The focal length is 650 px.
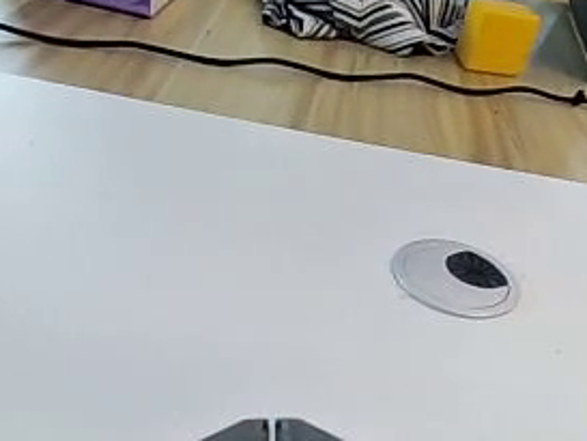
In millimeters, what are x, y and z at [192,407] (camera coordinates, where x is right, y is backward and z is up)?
(-35, -220, -65)

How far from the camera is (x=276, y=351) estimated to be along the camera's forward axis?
0.253m

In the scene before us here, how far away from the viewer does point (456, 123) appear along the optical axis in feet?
1.710

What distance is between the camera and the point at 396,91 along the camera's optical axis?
0.556 metres

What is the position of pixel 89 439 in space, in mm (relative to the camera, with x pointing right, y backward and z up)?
(-67, -200, -70)

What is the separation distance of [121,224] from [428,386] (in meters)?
0.159

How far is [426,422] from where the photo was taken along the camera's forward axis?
23.3 cm

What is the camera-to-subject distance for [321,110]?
19.68 inches

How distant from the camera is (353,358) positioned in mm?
257

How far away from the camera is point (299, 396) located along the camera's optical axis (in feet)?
0.766

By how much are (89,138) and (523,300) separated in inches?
9.61

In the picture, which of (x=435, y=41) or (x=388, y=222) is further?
(x=435, y=41)

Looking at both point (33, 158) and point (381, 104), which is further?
point (381, 104)

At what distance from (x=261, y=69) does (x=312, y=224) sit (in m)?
0.239

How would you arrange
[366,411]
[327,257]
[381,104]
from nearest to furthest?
1. [366,411]
2. [327,257]
3. [381,104]

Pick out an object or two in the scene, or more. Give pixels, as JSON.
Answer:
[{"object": "cable grommet", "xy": [454, 274]}]

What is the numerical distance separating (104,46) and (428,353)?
1.226 feet

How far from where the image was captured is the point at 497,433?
9.22 inches
